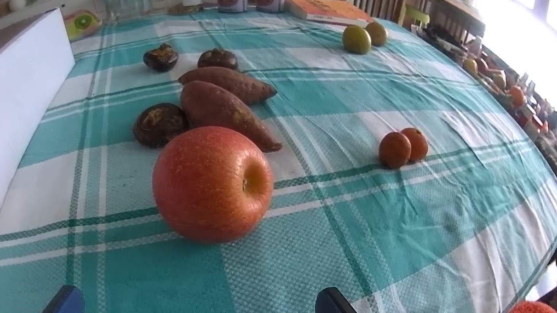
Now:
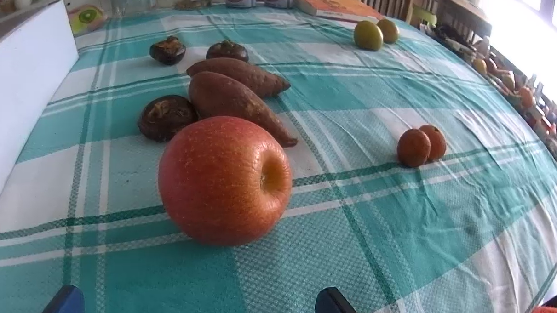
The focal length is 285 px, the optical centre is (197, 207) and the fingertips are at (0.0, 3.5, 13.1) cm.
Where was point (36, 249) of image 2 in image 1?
[41, 249]
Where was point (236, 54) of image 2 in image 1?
[226, 62]
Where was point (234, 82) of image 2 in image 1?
[222, 91]
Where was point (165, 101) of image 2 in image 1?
[158, 109]
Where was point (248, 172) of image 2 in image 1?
[231, 177]
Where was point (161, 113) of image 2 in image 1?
[154, 121]
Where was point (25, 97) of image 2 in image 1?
[25, 103]
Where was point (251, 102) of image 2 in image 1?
[238, 110]
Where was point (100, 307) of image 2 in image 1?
[101, 300]
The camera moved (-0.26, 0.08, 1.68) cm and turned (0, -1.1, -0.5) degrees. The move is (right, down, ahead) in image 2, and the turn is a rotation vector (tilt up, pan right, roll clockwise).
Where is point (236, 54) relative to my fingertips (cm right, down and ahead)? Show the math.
In image 1: (226, 62)
Lens distortion: too large to triangulate
Estimated depth ≈ 27.4 cm
Right of the camera ≈ 4.2 cm
Down from the camera ≈ -16.6 cm
From the fingertips = (right, down, depth) − fingertips = (4.2, -16.6, 27.4) − (0.0, 3.5, 13.1) = (4.2, -20.1, 14.3) cm
Between the fingers? no
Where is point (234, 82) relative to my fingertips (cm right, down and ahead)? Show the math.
In image 1: (222, 91)
Lens distortion: small
Without the rotation = (222, 91) rotated by (0, 1.1, 0.5) degrees = (229, 91)
Shift in y = 91 − 82 = 9 px, too small to triangulate
Estimated depth ≈ 19.9 cm
Right of the camera ≈ 2.8 cm
Down from the camera ≈ -9.5 cm
From the fingertips = (right, down, depth) − fingertips = (2.8, -9.5, 19.9) − (0.0, 3.5, 13.1) = (2.8, -13.0, 6.8) cm
Between the fingers? no
